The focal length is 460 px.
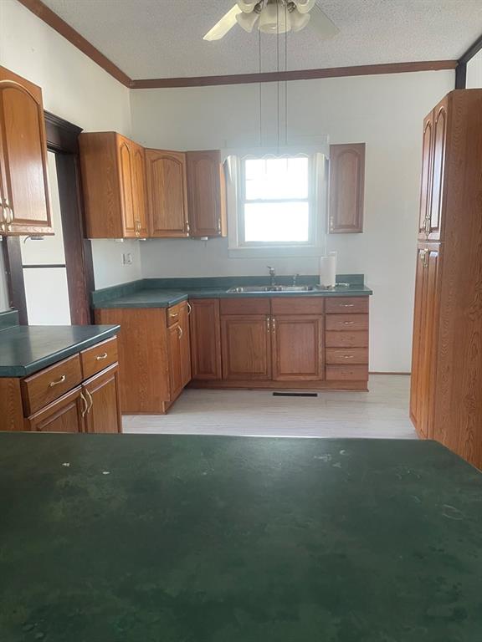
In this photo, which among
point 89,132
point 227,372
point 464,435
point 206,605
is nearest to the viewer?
point 206,605

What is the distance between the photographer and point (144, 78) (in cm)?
430

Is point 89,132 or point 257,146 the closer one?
point 89,132

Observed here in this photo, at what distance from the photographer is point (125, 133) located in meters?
4.39

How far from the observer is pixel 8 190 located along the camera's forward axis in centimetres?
212

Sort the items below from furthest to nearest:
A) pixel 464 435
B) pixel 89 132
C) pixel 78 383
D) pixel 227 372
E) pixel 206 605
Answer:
pixel 227 372, pixel 89 132, pixel 464 435, pixel 78 383, pixel 206 605

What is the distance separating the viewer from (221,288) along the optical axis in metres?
4.55

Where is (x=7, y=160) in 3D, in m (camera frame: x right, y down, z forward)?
(-1.07, -0.74, 2.12)

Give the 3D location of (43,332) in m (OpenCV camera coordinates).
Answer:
(-1.08, 0.06, 2.51)

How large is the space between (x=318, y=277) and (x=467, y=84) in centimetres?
209

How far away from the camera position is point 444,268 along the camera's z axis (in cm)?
251

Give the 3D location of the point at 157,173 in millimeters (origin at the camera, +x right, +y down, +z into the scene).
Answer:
(-734, -1302, 4059)

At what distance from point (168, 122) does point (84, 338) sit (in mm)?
2963

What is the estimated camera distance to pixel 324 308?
3.99m

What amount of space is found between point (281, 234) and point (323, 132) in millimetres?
1020

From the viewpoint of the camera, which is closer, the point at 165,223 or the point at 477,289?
the point at 477,289

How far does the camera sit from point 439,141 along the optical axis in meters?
2.54

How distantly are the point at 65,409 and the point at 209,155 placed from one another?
2.76m

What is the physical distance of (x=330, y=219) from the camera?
168 inches

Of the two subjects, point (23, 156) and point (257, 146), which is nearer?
point (23, 156)

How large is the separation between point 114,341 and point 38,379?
75cm

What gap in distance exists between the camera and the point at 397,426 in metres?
3.34

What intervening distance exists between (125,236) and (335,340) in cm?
197
